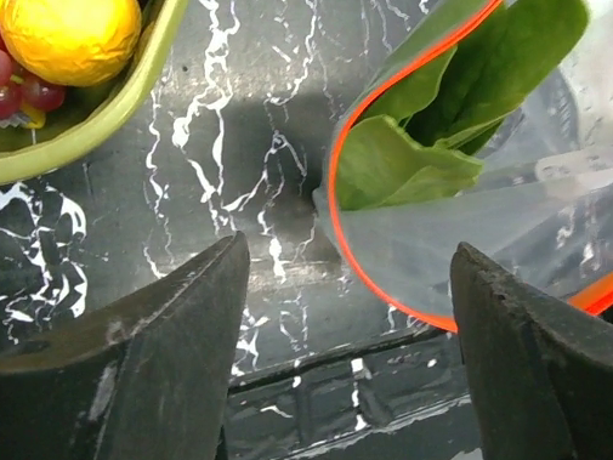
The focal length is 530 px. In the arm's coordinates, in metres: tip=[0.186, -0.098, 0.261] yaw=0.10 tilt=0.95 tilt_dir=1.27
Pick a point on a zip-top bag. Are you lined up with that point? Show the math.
Zip-top bag: pixel (577, 223)
Spot straight below the gripper: (184, 197)
Offset right in the picture ≈ 0.086 m
Offset up in the picture ≈ 0.002 m
Picture right, in the arm's axes = (cos(yaw), sin(yaw)) = (cos(0.10), sin(0.10)) = (0.995, 0.100)
Picture up, in the arm's axes = (-sin(yaw), cos(yaw)) = (-0.100, 0.995)
Move = offset right * picture right + offset up * picture up = 0.086 * (0.995, 0.100) + 0.002 * (-0.100, 0.995) = (0.085, 0.011) m
Goal = tip + move = (0.186, -0.098) + (0.085, 0.011) = (0.271, -0.087) m
Length of the move = sqrt(0.085^2 + 0.011^2) = 0.086 m
Lined up (within 0.02 m)? 0.086 >= 0.02, so no
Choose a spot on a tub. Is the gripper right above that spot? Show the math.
Tub: pixel (168, 11)
Spot straight below the gripper: (184, 197)
Offset right in the picture ≈ -0.036 m
Offset up in the picture ≈ 0.083 m
Picture right, in the arm's axes = (cos(yaw), sin(yaw)) = (cos(0.10), sin(0.10)) = (0.995, 0.100)
Picture up, in the arm's axes = (-sin(yaw), cos(yaw)) = (-0.100, 0.995)
Move = offset right * picture right + offset up * picture up = -0.036 * (0.995, 0.100) + 0.083 * (-0.100, 0.995) = (-0.044, 0.079) m
Goal = tip + move = (0.186, -0.098) + (-0.044, 0.079) = (0.142, -0.019) m
Length of the move = sqrt((-0.044)^2 + 0.079^2) = 0.090 m
Lined up (within 0.02 m)? 0.090 >= 0.02, so no
